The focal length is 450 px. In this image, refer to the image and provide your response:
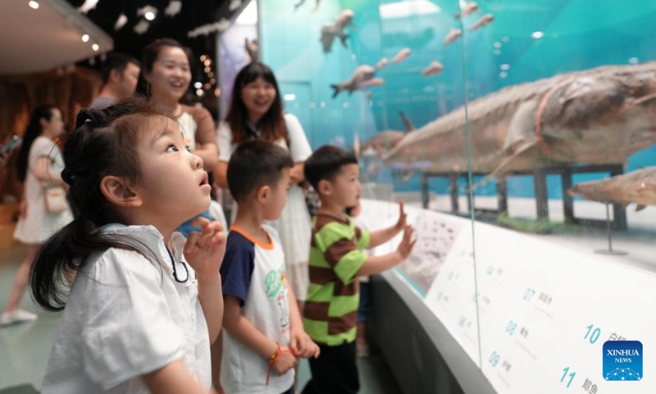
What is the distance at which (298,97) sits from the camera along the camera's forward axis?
13.8ft

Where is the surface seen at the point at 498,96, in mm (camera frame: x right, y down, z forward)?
(663, -391, 1735)

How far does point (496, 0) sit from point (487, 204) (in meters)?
0.78

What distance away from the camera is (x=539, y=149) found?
52.6 inches

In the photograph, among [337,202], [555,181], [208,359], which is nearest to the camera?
[208,359]

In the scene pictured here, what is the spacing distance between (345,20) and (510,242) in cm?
302

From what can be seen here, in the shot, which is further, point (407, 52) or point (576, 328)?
point (407, 52)

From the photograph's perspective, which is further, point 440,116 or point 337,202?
point 440,116

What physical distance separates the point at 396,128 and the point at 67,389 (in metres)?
2.71

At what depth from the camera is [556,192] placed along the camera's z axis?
3.91 ft

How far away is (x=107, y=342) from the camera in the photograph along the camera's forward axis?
64 centimetres

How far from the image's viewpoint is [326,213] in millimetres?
1719

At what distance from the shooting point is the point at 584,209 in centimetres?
109

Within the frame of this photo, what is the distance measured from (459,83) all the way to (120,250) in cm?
194

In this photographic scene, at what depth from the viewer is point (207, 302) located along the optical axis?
0.95 meters

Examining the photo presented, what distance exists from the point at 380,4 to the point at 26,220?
2.69 meters

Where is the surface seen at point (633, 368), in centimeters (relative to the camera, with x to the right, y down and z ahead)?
(55, 31, 79)

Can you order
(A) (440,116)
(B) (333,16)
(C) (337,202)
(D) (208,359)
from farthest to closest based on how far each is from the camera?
(B) (333,16) → (A) (440,116) → (C) (337,202) → (D) (208,359)

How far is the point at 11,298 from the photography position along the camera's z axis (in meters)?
2.59

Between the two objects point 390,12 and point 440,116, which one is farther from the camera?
point 390,12

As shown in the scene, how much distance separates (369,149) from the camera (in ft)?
11.9

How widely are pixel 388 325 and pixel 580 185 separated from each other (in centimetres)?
137

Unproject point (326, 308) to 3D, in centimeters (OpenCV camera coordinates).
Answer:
(0, 41, 164)
